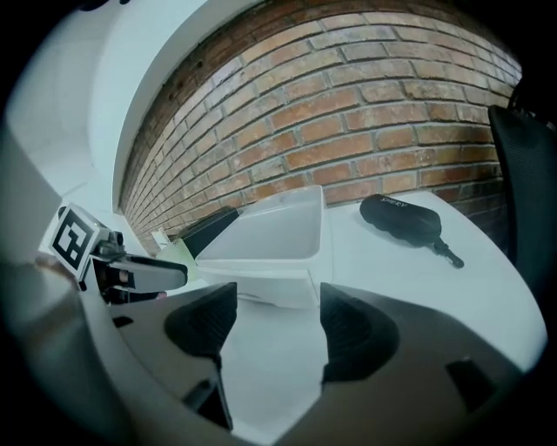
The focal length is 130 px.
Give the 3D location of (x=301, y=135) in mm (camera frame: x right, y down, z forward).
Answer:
(61, -224, 303)

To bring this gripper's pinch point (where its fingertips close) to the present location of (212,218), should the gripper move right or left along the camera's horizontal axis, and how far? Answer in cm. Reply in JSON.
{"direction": "left", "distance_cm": 18.7}

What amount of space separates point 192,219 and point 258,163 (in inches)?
19.36

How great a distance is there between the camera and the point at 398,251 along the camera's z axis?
6.37 inches

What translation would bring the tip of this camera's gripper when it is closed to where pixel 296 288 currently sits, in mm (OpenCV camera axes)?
(27, 19, 24)

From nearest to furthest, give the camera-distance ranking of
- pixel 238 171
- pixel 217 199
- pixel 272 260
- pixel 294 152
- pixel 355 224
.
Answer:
1. pixel 272 260
2. pixel 355 224
3. pixel 294 152
4. pixel 238 171
5. pixel 217 199

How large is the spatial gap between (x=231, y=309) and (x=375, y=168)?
403mm

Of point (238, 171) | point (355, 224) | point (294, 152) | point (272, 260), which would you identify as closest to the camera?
point (272, 260)

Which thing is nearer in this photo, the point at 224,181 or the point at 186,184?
the point at 224,181

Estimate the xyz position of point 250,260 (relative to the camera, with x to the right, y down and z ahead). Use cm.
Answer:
(-3.0, 4.3, 13.8)

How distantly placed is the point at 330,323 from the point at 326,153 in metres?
0.352

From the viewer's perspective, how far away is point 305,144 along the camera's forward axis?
0.311 metres

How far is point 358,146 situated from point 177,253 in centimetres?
50.7

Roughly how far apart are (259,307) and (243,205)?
1.212 ft

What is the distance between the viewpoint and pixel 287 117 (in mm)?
288

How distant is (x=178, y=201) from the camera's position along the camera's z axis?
601 mm

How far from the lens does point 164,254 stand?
26.2 centimetres

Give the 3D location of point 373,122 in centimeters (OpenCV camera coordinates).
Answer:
(23.0, -23.9, 22.8)

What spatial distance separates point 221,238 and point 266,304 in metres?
0.144

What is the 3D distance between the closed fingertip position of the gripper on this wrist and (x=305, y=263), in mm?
37

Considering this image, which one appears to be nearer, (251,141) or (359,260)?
(359,260)

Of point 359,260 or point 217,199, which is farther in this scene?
point 217,199

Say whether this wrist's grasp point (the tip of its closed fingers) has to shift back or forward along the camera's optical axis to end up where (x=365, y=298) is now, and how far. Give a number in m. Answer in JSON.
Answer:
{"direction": "back", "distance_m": 0.050}

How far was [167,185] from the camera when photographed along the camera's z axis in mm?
572

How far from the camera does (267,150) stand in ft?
1.143

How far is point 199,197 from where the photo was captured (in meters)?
0.529

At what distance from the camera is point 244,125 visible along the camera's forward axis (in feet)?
1.078
